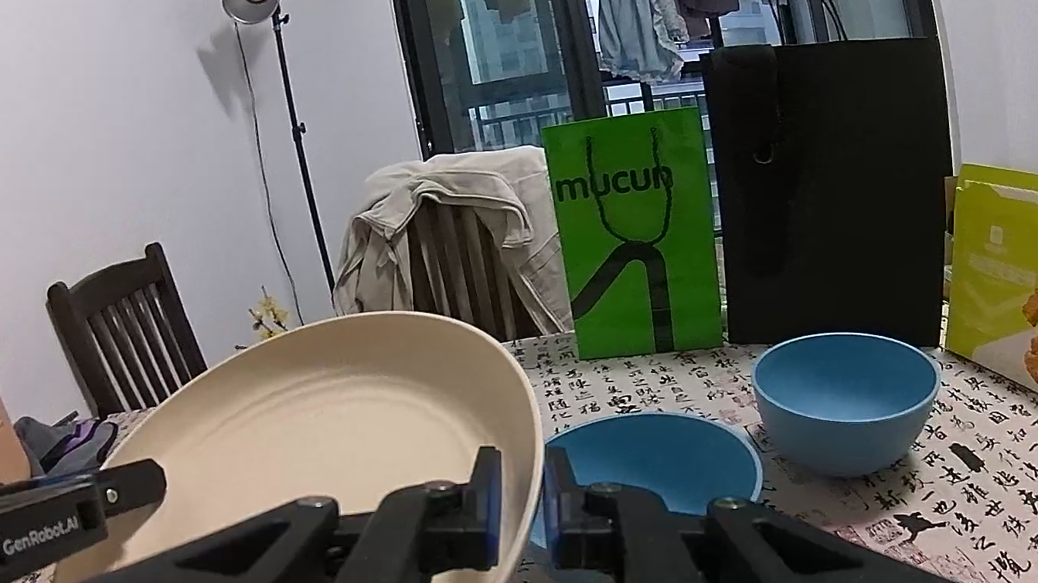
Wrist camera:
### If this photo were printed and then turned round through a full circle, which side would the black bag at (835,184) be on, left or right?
Right.

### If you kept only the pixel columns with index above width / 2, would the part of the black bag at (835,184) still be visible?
Yes.

